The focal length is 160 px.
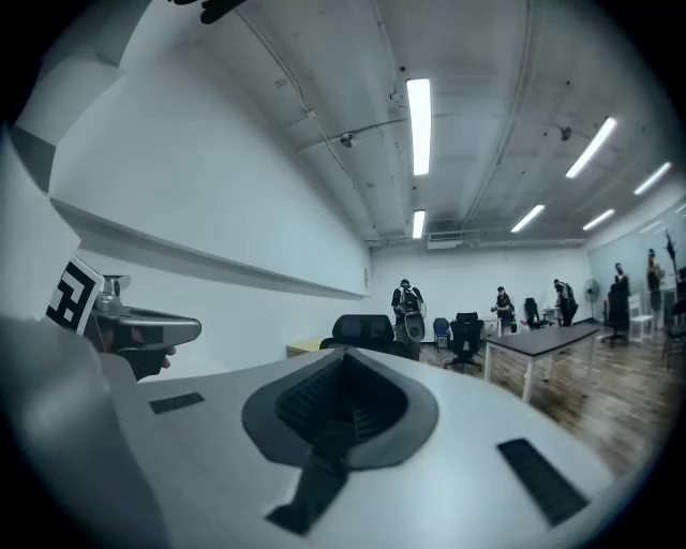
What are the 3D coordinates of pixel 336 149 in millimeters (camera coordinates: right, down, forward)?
(-121, -1605, 1806)

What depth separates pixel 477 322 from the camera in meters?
1.919

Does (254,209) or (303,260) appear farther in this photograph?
(303,260)

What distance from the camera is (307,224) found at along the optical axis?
1932 millimetres

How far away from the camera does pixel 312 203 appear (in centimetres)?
206.8

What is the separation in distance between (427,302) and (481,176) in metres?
3.283

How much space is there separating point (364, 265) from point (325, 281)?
2.132 metres

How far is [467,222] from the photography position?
3359mm

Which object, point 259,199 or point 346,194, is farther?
point 346,194

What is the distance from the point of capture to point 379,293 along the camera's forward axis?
4.737 m

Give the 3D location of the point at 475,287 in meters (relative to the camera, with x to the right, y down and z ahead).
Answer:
(3.549, 0.417, 3.705)

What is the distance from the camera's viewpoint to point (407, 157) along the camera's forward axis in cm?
196.0

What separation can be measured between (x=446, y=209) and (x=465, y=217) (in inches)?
26.16

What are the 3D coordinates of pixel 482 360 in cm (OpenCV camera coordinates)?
(256.6, 164.7, 224.5)

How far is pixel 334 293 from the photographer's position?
2802 mm

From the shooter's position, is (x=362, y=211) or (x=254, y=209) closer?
(x=254, y=209)

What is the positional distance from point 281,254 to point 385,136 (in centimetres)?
202.3

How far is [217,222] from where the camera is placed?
90.6cm

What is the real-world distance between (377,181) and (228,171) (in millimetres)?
2337

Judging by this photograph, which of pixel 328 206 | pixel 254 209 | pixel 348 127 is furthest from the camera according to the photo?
pixel 328 206

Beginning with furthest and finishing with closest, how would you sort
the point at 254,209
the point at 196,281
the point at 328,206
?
the point at 328,206, the point at 254,209, the point at 196,281

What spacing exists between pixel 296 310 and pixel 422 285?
12.138 feet

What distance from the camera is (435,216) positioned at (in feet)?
11.590
